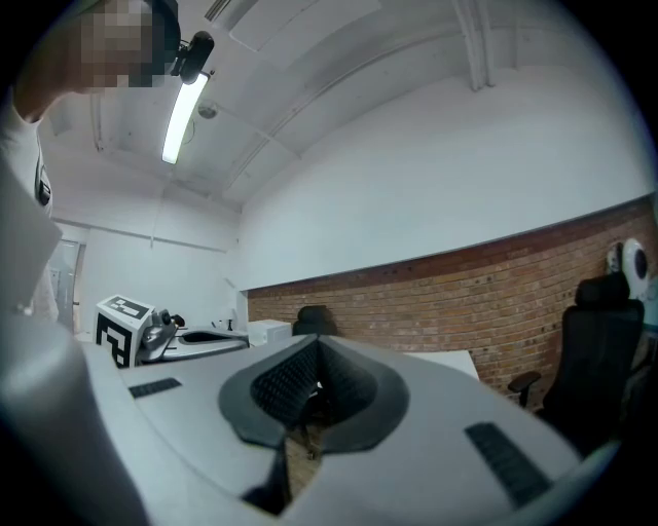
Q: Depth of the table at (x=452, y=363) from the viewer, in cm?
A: 63.5 cm
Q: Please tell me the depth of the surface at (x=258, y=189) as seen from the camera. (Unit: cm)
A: 230.9 cm
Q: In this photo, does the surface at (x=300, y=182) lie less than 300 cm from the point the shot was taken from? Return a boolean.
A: true
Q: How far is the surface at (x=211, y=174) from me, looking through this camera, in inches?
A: 72.8 in
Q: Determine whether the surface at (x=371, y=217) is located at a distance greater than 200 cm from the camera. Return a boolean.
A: false
